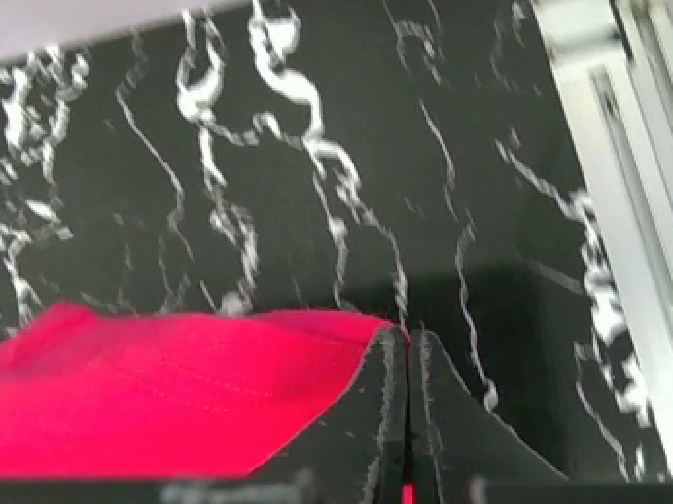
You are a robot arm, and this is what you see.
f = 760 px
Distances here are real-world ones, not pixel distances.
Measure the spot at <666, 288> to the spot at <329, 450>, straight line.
0.278 metres
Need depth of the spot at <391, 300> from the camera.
0.327 metres
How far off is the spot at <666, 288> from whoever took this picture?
0.325 metres
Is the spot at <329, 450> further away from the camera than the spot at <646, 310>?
no
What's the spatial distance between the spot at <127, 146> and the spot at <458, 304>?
0.168 metres
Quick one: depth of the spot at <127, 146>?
0.361 metres
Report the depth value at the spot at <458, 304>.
0.321 metres
